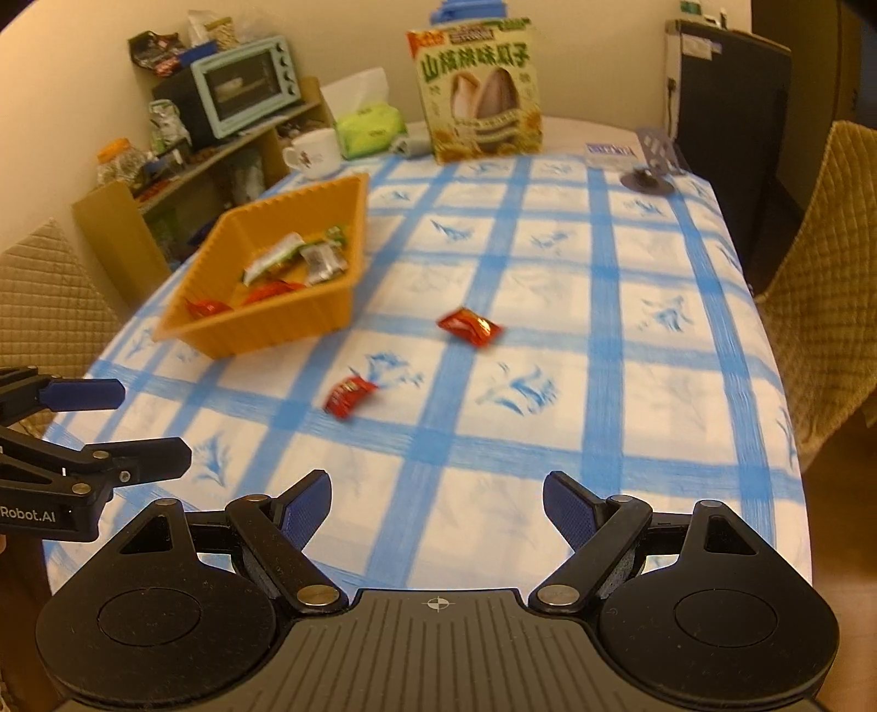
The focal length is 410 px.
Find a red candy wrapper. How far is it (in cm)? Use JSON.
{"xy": [476, 329], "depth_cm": 32.9}
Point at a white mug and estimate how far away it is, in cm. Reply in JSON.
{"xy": [315, 151], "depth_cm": 63.4}
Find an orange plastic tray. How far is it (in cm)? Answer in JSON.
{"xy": [248, 231], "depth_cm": 49.9}
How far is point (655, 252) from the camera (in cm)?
39.2
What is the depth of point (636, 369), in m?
0.295
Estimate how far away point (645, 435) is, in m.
0.258
